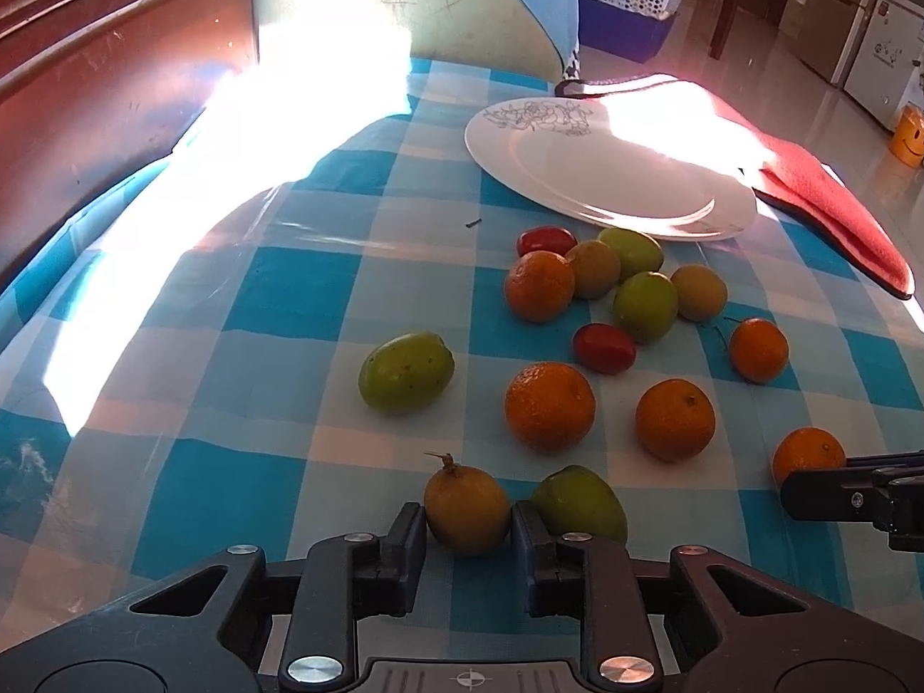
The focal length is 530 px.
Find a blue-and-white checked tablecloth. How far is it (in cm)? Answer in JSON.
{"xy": [300, 294], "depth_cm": 24.1}
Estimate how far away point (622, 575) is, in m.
0.087
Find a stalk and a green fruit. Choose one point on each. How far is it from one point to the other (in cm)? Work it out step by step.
Stalk: pixel (448, 464), depth ≈ 15.9 cm
Green fruit: pixel (579, 504), depth ≈ 16.4 cm
Gap in the image plane ≈ 4.3 cm
Depth gap = 16.4 − 15.9 = 0.5 cm
Total distance = √(gap in the image plane² + depth gap²) = √(4.3² + 0.5²) = 4.3 cm
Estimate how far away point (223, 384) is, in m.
0.206
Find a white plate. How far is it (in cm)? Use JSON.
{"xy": [608, 174], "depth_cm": 33.7}
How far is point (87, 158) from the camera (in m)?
0.246
